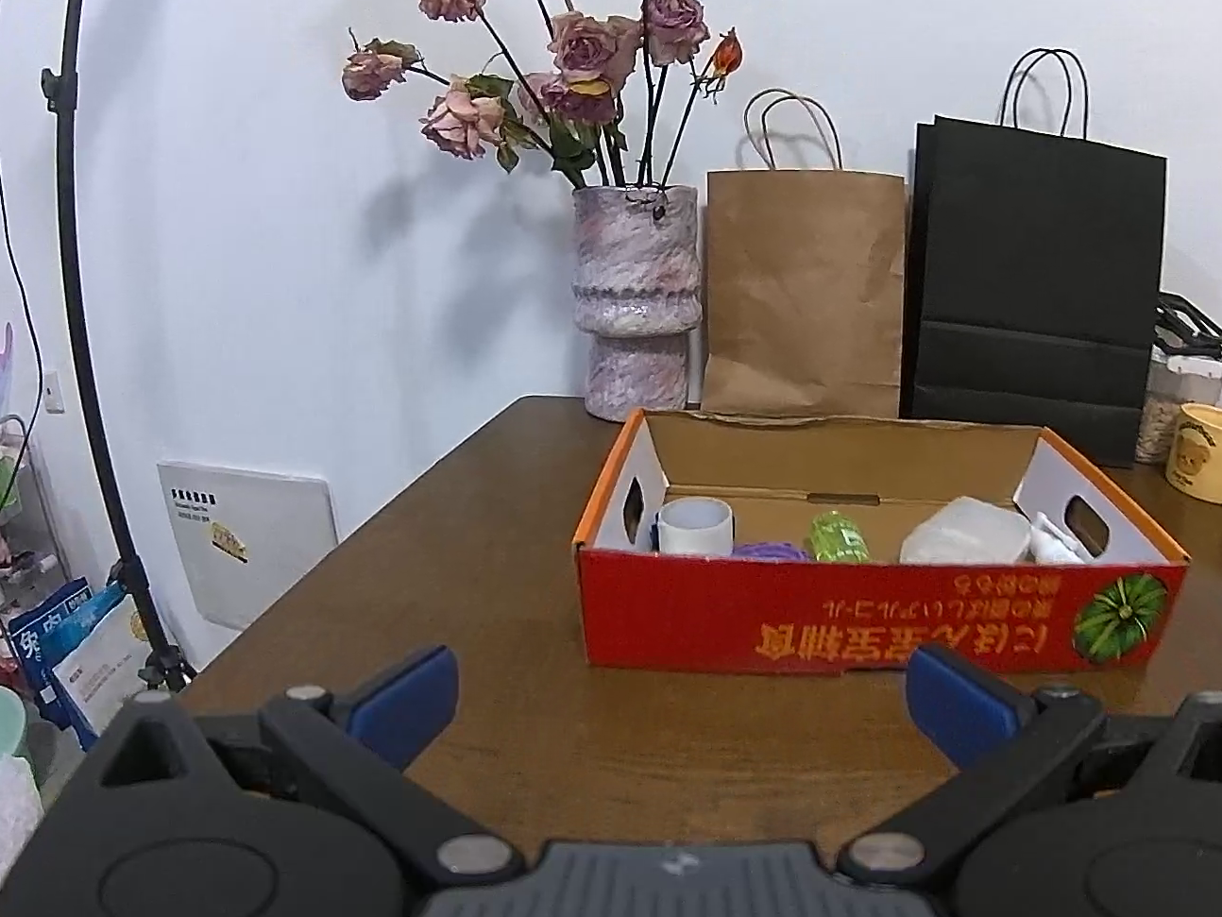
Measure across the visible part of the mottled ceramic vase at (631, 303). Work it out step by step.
True size ≈ 12.8 cm
Endpoints: (575, 304), (701, 303)
Apparent size = √((701 − 575)² + (304 − 303)²) = 126 px
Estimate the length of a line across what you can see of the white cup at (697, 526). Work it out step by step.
True size ≈ 4.5 cm
Endpoints: (657, 526), (733, 526)
Apparent size = 733 − 657 = 76 px
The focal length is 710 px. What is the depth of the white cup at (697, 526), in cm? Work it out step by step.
Depth = focal length × true size ÷ apparent size = 710 × 4.5 ÷ 76 = 42.0 cm
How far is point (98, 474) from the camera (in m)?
0.61
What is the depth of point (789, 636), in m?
0.34
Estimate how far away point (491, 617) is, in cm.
40.4
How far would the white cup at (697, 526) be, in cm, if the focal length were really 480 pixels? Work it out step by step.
Depth = focal length × true size ÷ apparent size = 480 × 4.5 ÷ 76 = 28.4 cm
